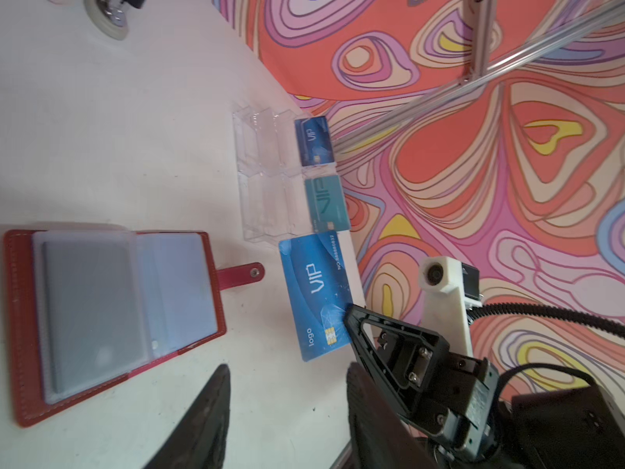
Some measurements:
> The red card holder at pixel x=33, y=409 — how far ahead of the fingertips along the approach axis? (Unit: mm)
23 millimeters.
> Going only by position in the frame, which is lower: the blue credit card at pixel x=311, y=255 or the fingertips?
The fingertips.
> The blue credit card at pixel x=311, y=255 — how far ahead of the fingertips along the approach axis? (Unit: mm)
111 millimeters.
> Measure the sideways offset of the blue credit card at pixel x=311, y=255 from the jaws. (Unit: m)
Right by 0.018 meters.
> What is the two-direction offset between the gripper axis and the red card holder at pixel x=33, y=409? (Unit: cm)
Left by 13.8 centimeters, down by 5.6 centimeters.
